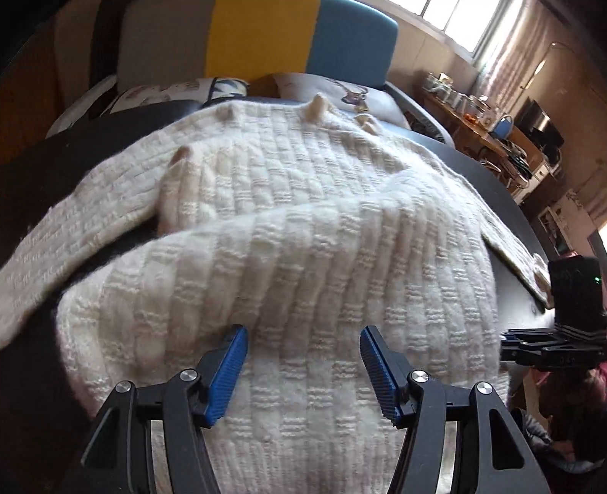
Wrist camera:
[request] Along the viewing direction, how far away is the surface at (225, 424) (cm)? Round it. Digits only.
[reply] 9
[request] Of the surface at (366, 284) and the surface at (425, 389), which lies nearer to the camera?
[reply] surface at (425, 389)
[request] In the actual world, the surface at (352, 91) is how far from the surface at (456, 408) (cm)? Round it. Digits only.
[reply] 87
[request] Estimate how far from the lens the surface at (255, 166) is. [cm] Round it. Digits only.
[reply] 20
